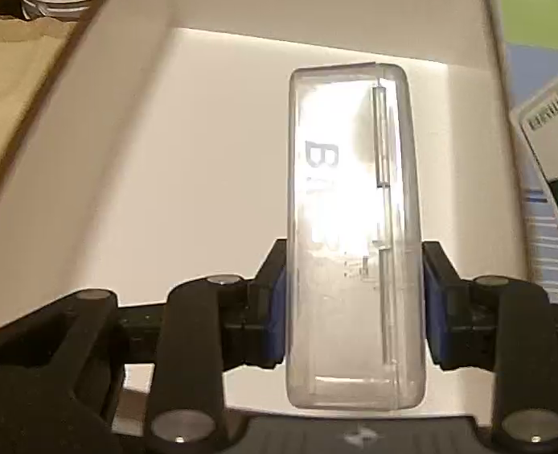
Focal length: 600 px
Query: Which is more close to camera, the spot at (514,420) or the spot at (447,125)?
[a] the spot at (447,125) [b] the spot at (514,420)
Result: b
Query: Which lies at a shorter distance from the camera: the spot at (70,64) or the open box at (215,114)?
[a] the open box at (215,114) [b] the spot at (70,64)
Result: b
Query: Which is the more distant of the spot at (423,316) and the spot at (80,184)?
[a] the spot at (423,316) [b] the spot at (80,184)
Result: b
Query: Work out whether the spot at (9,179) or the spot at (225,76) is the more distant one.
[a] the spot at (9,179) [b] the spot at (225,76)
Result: b
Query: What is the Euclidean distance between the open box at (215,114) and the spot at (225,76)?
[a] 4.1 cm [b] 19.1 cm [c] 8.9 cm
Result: a
